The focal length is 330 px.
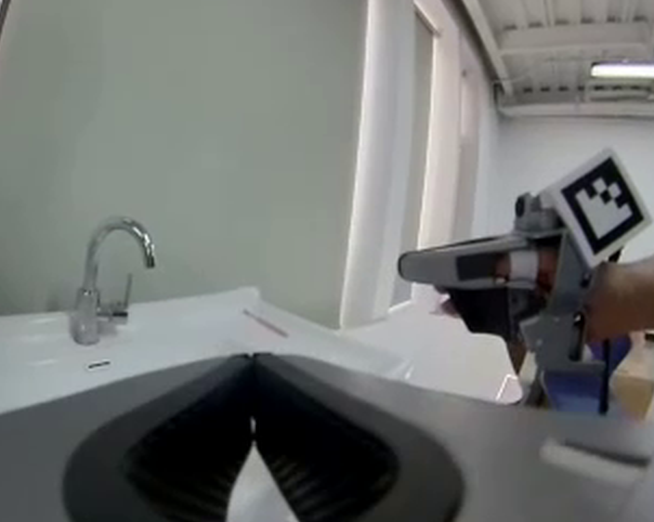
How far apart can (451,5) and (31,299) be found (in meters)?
2.963

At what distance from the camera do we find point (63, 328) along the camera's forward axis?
49.7 centimetres

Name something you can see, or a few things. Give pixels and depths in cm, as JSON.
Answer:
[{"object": "tap", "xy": [94, 304], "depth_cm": 50.6}]

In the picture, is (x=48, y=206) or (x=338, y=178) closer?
(x=48, y=206)

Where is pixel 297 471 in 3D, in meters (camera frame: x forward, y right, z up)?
(0.095, -0.006, -0.065)

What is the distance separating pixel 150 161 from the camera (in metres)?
0.726

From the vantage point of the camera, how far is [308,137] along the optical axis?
123.5 centimetres

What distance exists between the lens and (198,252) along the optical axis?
3.006ft

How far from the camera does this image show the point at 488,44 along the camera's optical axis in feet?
8.382

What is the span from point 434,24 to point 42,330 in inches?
115.53

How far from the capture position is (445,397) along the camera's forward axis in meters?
0.089

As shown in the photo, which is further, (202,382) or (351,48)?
(351,48)

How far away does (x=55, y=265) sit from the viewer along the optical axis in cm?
58.4

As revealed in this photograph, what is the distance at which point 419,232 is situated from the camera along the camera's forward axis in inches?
98.72

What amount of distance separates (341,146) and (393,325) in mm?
948

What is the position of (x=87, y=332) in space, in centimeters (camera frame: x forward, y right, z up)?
(50.7, -43.3, -15.3)

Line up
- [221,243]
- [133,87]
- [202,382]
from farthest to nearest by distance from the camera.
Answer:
1. [221,243]
2. [133,87]
3. [202,382]

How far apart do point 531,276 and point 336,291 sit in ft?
4.662
